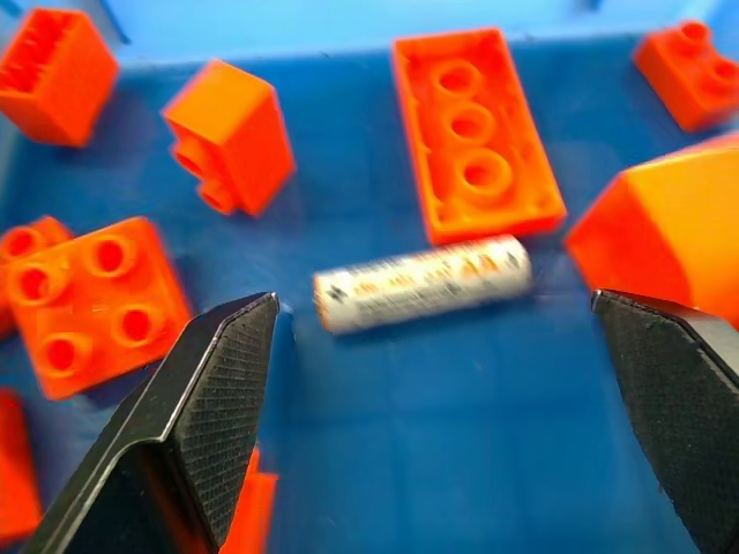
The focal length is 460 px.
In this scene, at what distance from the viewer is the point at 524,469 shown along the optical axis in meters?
0.100

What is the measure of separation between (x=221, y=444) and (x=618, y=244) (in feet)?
0.299

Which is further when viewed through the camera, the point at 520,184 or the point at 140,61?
the point at 140,61

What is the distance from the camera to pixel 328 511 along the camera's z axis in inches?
3.81

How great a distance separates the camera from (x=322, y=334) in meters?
0.113

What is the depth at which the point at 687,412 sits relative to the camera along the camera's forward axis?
7.2 cm

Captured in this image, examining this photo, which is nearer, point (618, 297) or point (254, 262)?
point (618, 297)

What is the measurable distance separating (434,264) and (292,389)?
4.4 centimetres

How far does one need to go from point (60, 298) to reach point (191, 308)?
28 mm

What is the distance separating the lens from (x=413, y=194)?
12.6 cm

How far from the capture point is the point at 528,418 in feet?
0.342

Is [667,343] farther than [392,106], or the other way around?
[392,106]

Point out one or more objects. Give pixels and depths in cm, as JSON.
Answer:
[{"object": "flat orange brick", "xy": [476, 129], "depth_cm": 12.1}]

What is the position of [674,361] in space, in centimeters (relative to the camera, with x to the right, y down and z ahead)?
(5.0, 1.4, 7.3)

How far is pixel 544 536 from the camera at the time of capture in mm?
95

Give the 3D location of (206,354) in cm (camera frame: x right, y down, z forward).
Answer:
(-2.4, 1.2, 7.0)

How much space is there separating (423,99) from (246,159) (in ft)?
0.169

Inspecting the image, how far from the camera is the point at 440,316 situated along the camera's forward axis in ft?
0.373
